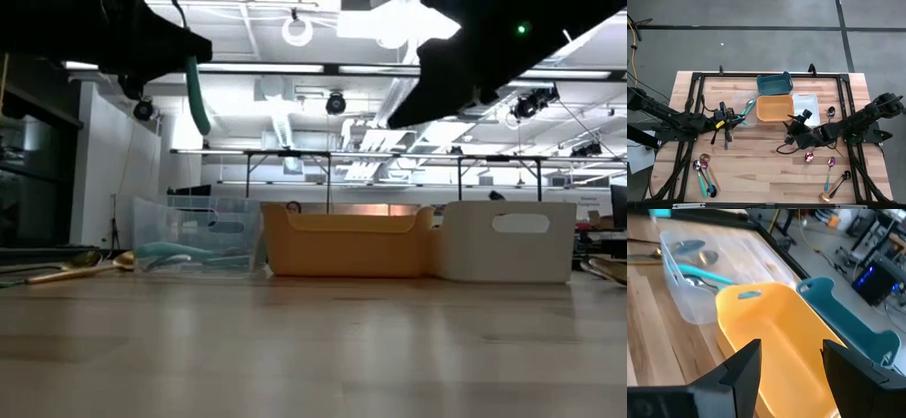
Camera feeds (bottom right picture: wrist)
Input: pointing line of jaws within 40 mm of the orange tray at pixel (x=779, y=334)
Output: no
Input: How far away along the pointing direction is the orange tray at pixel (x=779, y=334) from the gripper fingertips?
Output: ~208 mm
